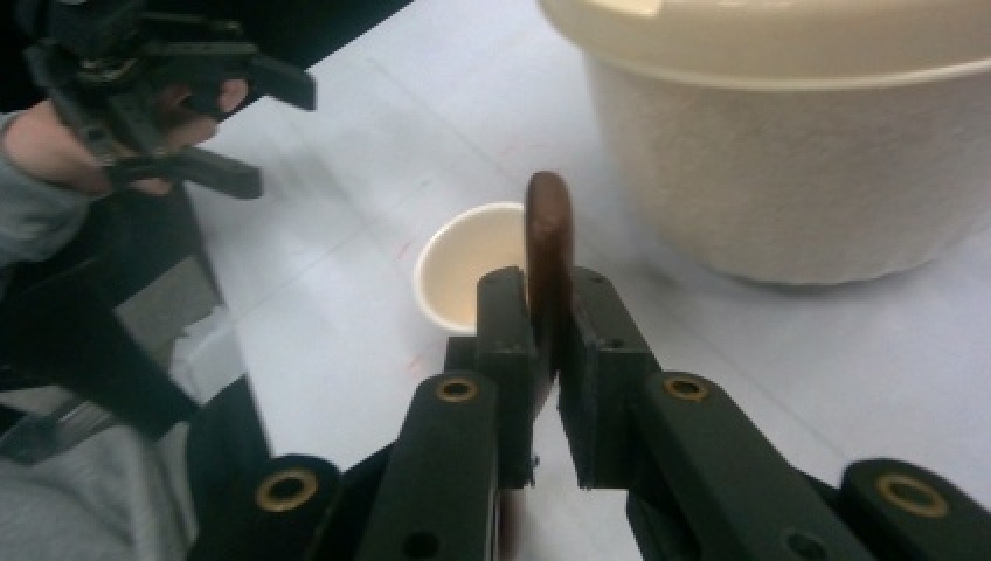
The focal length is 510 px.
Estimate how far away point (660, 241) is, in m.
0.264
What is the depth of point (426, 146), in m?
0.372
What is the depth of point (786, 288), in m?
0.228
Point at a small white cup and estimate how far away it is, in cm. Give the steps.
Position in the image: (475, 246)
Edge pixels: (428, 317), (514, 203)
Apparent span = √((514 - 428)² + (317 - 203)²) = 143 px
True span ≈ 6.0 cm
Depth = focal length · true span / apparent span = 510 · 6.0 / 143 = 21.4 cm
